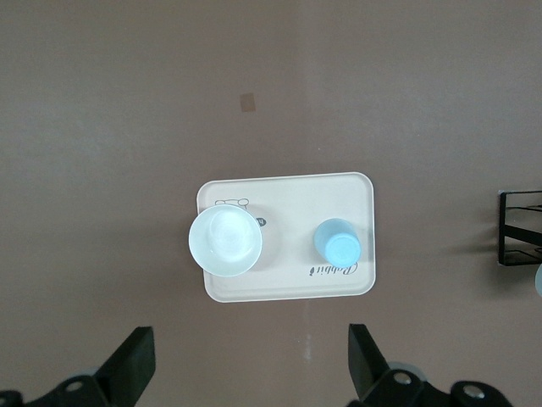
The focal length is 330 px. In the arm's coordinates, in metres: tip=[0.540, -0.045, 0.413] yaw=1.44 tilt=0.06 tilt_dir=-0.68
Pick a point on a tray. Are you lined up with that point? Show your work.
Tray: at (289, 205)
Where the gripper would land: (275, 208)
Offset right in the picture ≈ 0.024 m
Offset up in the picture ≈ 0.005 m
Picture right, in the arm's axes = (cos(yaw), sin(yaw)) = (cos(1.44), sin(1.44)) = (0.130, 0.991)
Picture up, in the arm's axes = (-sin(yaw), cos(yaw)) = (-0.991, 0.130)
Move = offset right × picture right + offset up × picture up = 0.024 × (0.130, 0.991) + 0.005 × (-0.991, 0.130) = (-0.002, 0.024) m
New position = tip + move = (0.540, -0.045) + (-0.002, 0.024) = (0.538, -0.021) m
Distance to move = √((-0.002)² + 0.024²) = 0.024 m
Lined up (within 0.02 m)? 0.024 ≥ 0.02, so no
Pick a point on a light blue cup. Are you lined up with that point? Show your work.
Light blue cup: at (337, 245)
Where the gripper would land: (275, 208)
Offset right in the picture ≈ 0.095 m
Offset up in the picture ≈ -0.045 m
Picture right, in the arm's axes = (cos(yaw), sin(yaw)) = (cos(1.44), sin(1.44)) = (0.130, 0.991)
Picture up, in the arm's axes = (-sin(yaw), cos(yaw)) = (-0.991, 0.130)
Move = offset right × picture right + offset up × picture up = 0.095 × (0.130, 0.991) + (-0.045) × (-0.991, 0.130) = (0.057, 0.088) m
New position = tip + move = (0.540, -0.045) + (0.057, 0.088) = (0.597, 0.043) m
Distance to move = √(0.057² + 0.088²) = 0.105 m
Lined up (within 0.02 m)? 0.105 ≥ 0.02, so no
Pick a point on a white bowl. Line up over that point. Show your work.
White bowl: at (224, 236)
Where the gripper would land: (275, 208)
Offset right in the picture ≈ -0.090 m
Offset up in the picture ≈ -0.045 m
Picture right, in the arm's axes = (cos(yaw), sin(yaw)) = (cos(1.44), sin(1.44)) = (0.130, 0.991)
Picture up, in the arm's axes = (-sin(yaw), cos(yaw)) = (-0.991, 0.130)
Move = offset right × picture right + offset up × picture up = -0.090 × (0.130, 0.991) + (-0.045) × (-0.991, 0.130) = (0.033, -0.095) m
New position = tip + move = (0.540, -0.045) + (0.033, -0.095) = (0.573, -0.140) m
Distance to move = √(0.033² + (-0.095)²) = 0.101 m
Already lined up (within 0.02 m)? 0.101 ≥ 0.02, so no
